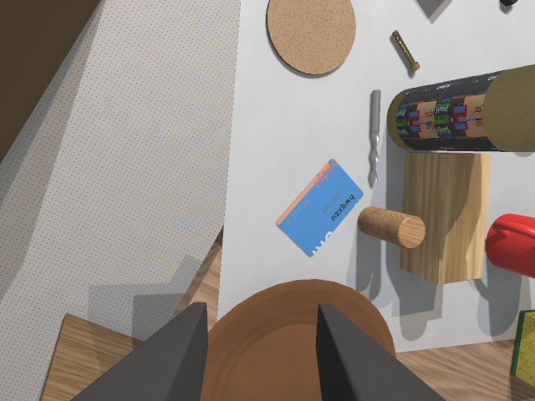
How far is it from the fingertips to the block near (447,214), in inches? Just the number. 12.6
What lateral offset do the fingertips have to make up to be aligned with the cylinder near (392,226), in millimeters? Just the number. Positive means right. +115
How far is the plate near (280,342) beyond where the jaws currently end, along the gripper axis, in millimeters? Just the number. 233
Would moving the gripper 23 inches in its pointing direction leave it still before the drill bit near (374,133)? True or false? false
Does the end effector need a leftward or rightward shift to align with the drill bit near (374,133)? right
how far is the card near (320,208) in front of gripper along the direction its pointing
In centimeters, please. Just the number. 27.6
